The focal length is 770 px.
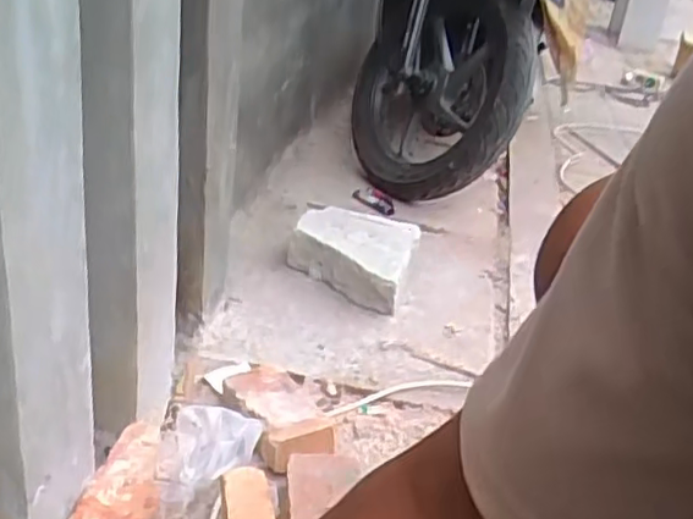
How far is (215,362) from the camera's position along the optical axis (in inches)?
40.58

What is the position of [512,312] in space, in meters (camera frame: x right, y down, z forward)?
(0.273, 0.086, 1.270)

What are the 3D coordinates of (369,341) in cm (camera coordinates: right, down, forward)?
(3.3, 11.8, 111.6)

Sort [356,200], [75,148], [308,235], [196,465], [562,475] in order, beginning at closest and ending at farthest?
[562,475], [75,148], [196,465], [308,235], [356,200]

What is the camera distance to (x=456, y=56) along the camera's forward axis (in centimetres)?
175.9

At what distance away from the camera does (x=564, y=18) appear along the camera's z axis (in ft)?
7.26

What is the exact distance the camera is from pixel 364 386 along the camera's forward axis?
102.4cm

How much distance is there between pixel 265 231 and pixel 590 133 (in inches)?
61.75

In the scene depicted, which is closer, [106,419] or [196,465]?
[196,465]

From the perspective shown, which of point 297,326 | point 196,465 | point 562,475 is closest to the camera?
point 562,475

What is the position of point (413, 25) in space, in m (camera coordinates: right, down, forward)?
(0.145, -0.507, 1.667)

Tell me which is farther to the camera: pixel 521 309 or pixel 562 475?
pixel 521 309

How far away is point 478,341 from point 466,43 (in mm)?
868

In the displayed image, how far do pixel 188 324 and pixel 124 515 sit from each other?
0.35m

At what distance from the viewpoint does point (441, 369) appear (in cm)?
106.8

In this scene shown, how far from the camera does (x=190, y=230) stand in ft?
3.23

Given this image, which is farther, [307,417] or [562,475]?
[307,417]

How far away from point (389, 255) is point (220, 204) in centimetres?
28.7

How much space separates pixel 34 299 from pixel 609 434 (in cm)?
45.9

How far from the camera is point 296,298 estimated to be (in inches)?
46.94

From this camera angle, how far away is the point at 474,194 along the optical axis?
1687 mm

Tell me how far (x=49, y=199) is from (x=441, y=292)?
0.83 metres

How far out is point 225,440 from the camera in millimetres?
752
